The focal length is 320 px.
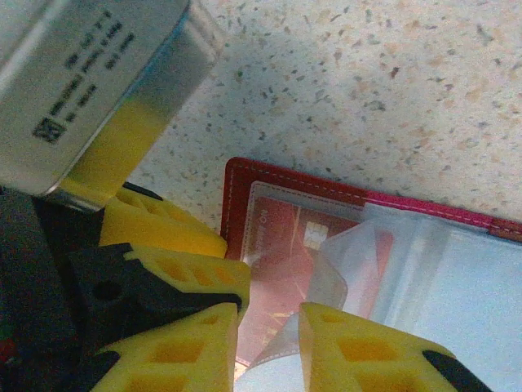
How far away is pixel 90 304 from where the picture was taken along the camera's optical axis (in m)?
0.07

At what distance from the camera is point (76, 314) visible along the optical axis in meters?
0.07

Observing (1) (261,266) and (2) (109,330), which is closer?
(2) (109,330)

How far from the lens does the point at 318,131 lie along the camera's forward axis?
0.12m

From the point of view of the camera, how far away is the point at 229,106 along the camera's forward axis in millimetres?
130

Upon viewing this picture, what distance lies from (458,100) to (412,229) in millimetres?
46

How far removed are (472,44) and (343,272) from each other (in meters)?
0.09

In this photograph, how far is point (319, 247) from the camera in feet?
0.42

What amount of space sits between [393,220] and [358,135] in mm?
34

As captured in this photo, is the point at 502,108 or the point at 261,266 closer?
the point at 502,108

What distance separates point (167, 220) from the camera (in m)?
0.12

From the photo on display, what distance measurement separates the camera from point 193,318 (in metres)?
0.08

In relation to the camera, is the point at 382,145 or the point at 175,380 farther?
the point at 382,145

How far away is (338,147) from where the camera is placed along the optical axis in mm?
120

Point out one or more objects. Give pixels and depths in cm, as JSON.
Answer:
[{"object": "reddish credit card", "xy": [298, 246], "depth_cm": 13.2}]

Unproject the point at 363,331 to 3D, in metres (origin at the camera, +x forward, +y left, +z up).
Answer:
(0.071, -0.023, -0.030)

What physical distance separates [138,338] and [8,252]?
32 millimetres

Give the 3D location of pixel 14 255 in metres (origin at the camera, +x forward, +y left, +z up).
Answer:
(0.065, 0.051, -0.011)
